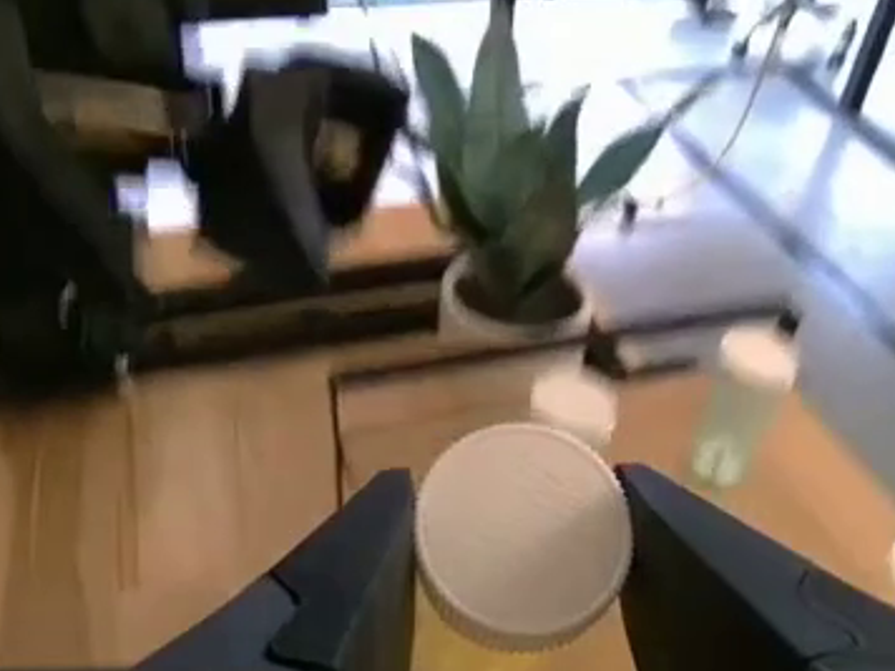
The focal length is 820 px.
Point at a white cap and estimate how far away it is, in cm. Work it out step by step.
Position in the image: (521, 523)
Opposite edges: (522, 423), (522, 649)
Size in pixels = 649 - 423 = 226 px
Physical size ≈ 2.7 cm
Distance from the camera = focal length · physical size / size in pixels = 820 · 2.7 / 226 = 9.8 cm
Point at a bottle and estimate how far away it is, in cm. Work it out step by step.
Position in the image: (757, 373)
Opposite edges: (713, 388), (781, 407)
Size in pixels = √((781 - 713)² + (407 - 388)²) = 71 px
Physical size ≈ 2.4 cm
Distance from the camera = focal length · physical size / size in pixels = 820 · 2.4 / 71 = 27.7 cm
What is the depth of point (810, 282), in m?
2.150
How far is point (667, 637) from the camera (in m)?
0.084
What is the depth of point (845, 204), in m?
2.473
